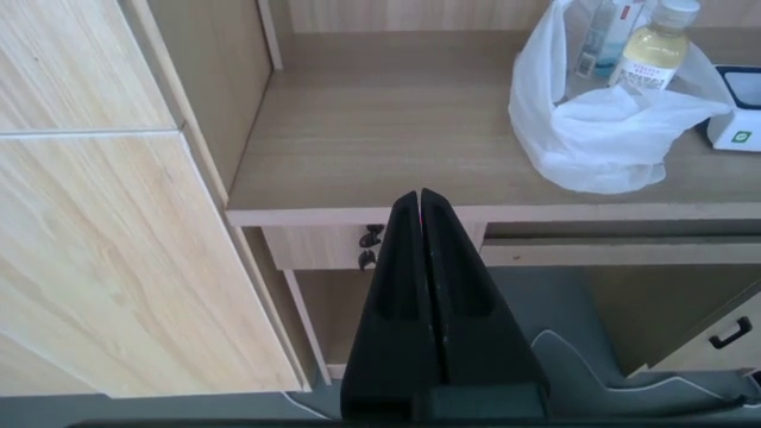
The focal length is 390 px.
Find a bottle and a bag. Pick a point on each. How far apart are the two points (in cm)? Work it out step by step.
Bottle: pixel (656, 48), depth: about 41.7 cm
Bag: pixel (596, 138), depth: about 40.2 cm
Gap across the image: about 12.6 cm
Depth gap = 41.7 - 40.2 = 1.5 cm
Straight-line distance = sqrt(gap across the image^2 + depth gap^2) = sqrt(12.6^2 + 1.5^2) = 12.7 cm
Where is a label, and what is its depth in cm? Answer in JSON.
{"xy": [643, 76], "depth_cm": 42.9}
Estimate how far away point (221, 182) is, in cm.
41.4
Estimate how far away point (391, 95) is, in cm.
57.0
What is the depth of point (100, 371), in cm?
72.9
